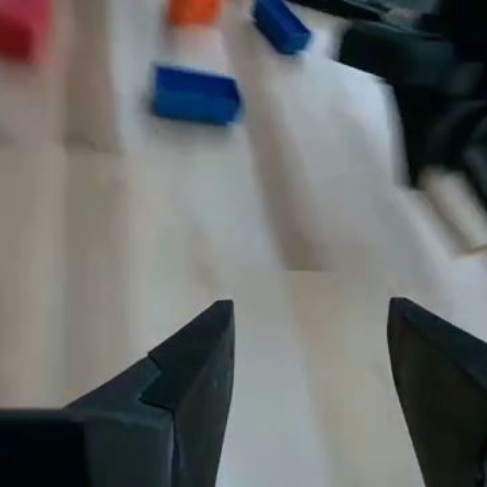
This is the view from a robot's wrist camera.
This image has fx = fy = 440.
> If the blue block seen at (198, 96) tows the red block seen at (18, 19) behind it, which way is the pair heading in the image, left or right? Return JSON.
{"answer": "right"}
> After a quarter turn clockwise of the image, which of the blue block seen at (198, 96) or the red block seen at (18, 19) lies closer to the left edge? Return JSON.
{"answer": "the blue block"}
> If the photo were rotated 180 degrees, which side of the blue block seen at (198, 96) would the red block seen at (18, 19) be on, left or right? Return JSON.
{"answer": "right"}
